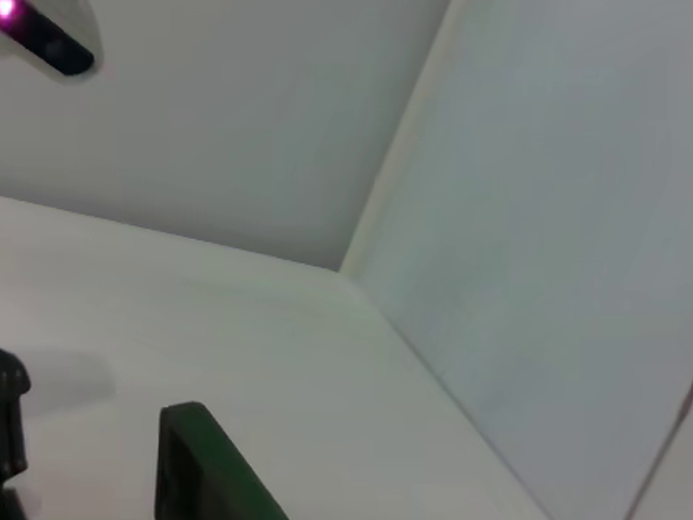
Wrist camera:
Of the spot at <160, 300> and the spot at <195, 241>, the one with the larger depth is the spot at <195, 241>.
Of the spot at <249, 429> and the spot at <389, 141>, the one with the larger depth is the spot at <389, 141>.
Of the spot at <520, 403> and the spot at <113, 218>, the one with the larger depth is the spot at <113, 218>.
